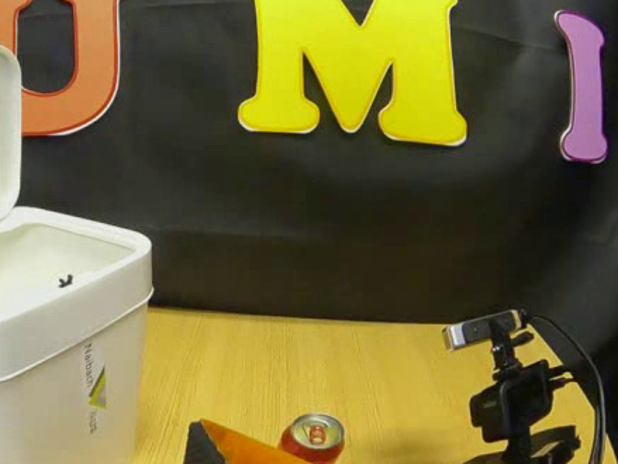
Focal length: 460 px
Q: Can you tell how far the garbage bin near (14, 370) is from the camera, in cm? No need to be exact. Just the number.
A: 20
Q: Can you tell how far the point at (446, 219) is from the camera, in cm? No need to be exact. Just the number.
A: 70
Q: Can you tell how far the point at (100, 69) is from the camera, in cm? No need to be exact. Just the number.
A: 56
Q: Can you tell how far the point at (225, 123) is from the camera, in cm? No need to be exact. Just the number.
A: 61
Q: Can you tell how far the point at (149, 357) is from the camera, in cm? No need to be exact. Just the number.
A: 59
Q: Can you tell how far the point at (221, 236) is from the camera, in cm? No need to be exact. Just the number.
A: 67
